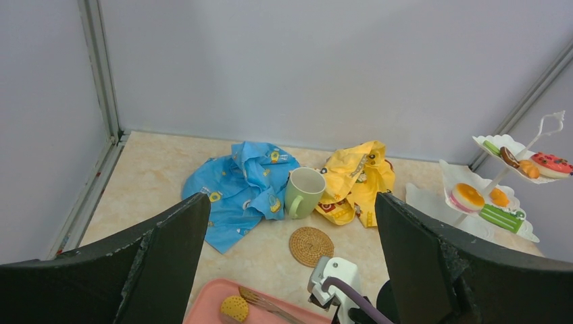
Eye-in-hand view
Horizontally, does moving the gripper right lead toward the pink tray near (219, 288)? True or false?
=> False.
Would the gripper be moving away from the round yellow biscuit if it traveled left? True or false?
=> False.
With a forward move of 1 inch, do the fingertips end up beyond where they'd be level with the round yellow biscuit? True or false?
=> False.
